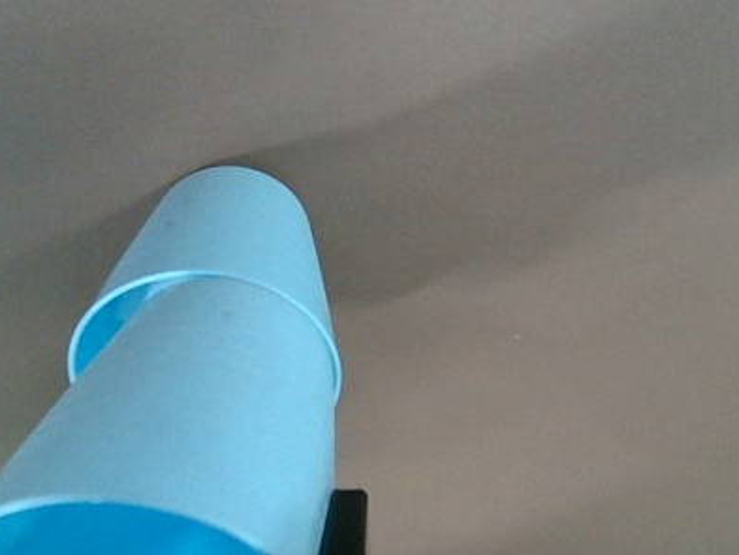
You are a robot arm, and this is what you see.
Depth estimate for the surface at [198, 42], please. In cm, please. No need to be exact. Estimated at 23 centimeters.
The surface at [425, 106] is how far from the camera? In cm, please. No need to be exact. About 25 centimeters.
Work out how far the surface at [565, 25] is from the camera's viewpoint. In cm, please. No need to be exact. It's roughly 23 centimeters from the lens.
Measure how far the surface at [604, 461] and the surface at [198, 42] are from each other. In cm, please. No need to be exact. Around 27 centimeters, point to point.
the surface at [519, 405] further than 40 centimeters from cam
Answer yes or no. no
In the actual world, the surface at [565, 25] is how far from the surface at [425, 106]? In cm, please. No need to be exact. I get 5 centimeters.
